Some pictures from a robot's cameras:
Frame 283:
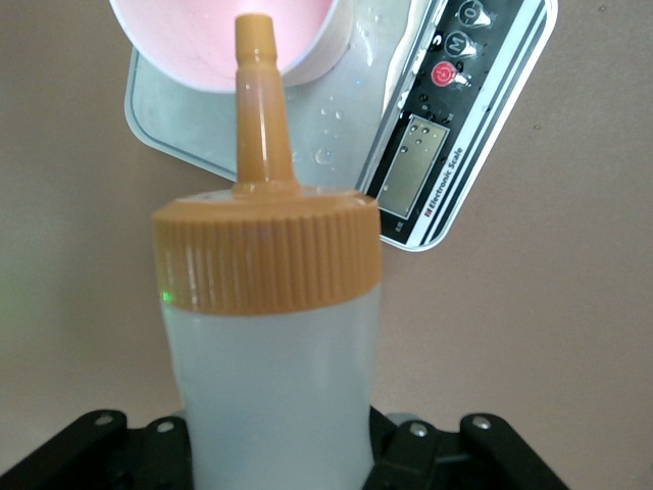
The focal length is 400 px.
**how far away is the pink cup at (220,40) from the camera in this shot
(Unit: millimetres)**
159mm

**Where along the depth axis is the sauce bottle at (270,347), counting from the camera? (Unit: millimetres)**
81mm

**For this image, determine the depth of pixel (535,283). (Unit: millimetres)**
245mm

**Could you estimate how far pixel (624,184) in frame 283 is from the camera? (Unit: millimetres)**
217mm

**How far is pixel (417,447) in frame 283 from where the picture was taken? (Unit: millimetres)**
102mm

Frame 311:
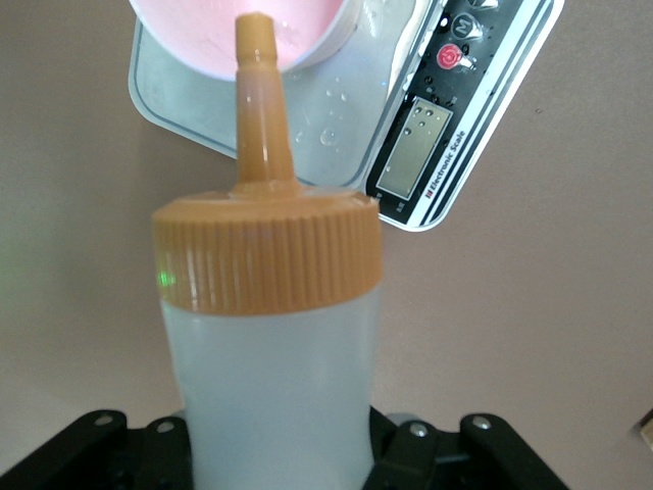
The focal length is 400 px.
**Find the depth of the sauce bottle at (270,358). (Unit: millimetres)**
84mm

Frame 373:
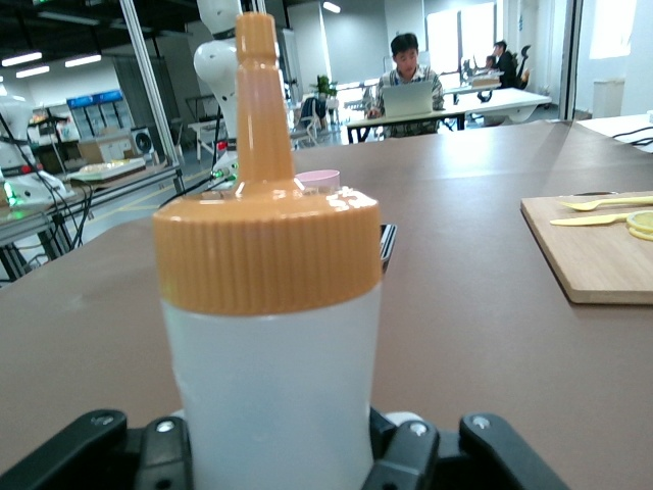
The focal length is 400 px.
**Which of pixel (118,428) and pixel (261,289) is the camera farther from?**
pixel (118,428)

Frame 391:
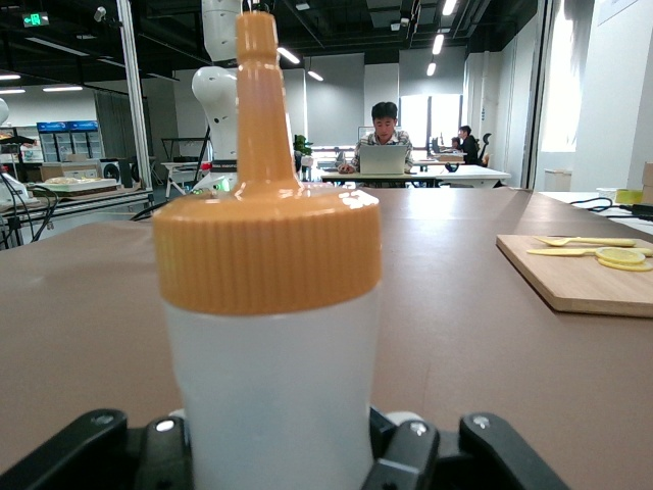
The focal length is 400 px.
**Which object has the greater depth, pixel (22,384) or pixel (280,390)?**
pixel (22,384)

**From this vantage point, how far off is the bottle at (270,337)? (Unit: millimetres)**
77mm

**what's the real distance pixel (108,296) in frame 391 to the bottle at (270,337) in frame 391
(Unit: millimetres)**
477mm

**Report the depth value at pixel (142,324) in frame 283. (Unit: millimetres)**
322mm

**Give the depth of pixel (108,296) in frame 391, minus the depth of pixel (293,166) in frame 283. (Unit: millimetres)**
267mm

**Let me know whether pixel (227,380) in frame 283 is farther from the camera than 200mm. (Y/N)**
N

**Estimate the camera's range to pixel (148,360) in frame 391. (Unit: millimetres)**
330mm

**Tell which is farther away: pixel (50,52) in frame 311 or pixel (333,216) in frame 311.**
pixel (50,52) in frame 311

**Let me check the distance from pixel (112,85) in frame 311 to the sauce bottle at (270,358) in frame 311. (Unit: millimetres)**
262mm

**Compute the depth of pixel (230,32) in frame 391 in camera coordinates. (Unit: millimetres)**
1041mm

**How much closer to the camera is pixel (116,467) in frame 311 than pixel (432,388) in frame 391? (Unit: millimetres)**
193mm

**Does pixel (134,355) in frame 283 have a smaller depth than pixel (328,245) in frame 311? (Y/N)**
N

